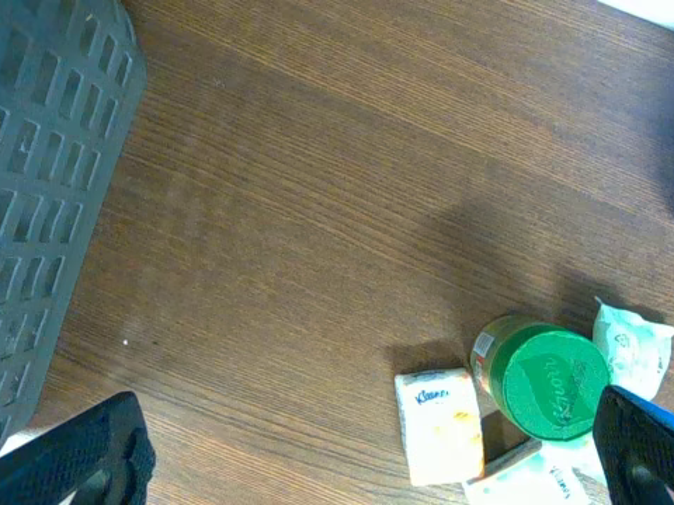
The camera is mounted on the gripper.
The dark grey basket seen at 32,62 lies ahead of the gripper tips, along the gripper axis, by 16.4 centimetres.
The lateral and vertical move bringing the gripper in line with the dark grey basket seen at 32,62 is 16.3 centimetres to the left and 5.9 centimetres up.
